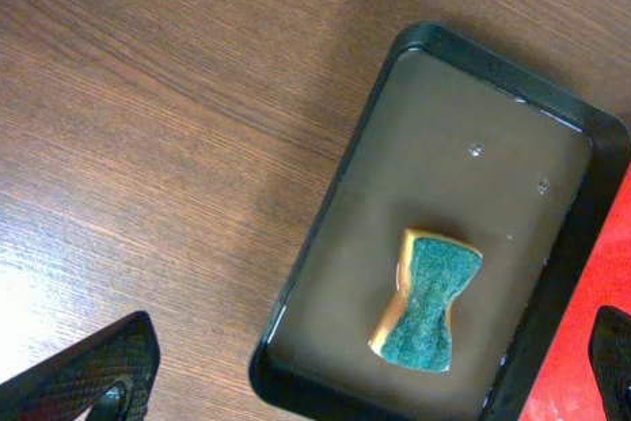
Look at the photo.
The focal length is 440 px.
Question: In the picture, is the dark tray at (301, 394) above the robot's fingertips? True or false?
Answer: false

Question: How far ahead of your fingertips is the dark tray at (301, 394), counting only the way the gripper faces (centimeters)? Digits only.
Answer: 13.7

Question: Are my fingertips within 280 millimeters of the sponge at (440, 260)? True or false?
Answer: true

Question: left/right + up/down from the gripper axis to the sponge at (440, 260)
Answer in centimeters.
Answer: right by 4.4, down by 11.2

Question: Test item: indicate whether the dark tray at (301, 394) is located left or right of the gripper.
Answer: left

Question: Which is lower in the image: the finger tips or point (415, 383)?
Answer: point (415, 383)

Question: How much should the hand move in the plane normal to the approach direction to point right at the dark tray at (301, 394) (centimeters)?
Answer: left by 5.2, down by 19.8

